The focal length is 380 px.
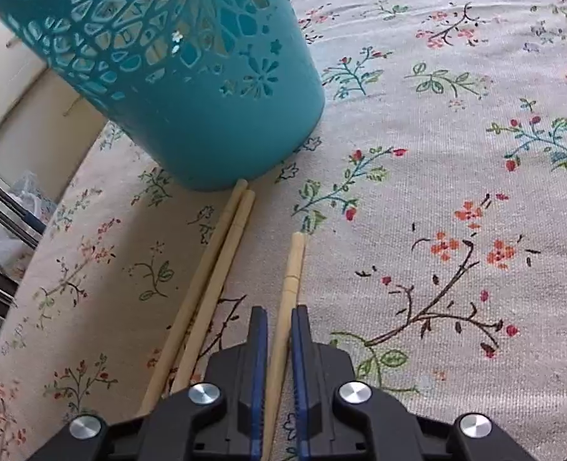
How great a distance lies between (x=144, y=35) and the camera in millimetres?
115

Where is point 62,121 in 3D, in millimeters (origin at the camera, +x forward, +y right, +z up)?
(1132, -763, 377)

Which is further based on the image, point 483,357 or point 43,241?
point 43,241

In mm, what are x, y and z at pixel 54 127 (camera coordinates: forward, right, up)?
(1105, -778, 350)

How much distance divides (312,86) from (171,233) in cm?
10.2

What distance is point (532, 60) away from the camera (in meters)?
0.146

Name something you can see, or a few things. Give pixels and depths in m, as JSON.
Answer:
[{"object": "floral tablecloth", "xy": [561, 196], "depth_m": 0.109}, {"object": "teal cut-out basket", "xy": [163, 38], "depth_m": 0.118}]

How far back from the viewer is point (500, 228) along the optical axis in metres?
0.116

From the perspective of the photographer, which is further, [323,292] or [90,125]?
[90,125]

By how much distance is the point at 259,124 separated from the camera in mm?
163

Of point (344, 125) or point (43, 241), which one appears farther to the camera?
point (43, 241)

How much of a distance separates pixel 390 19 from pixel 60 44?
195 millimetres

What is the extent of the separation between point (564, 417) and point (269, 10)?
17.4 centimetres

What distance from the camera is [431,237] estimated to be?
127 millimetres

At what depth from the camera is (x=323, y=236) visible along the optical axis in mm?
148

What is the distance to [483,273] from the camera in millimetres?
111

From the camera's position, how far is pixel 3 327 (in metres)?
0.216

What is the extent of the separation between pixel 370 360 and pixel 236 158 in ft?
0.352
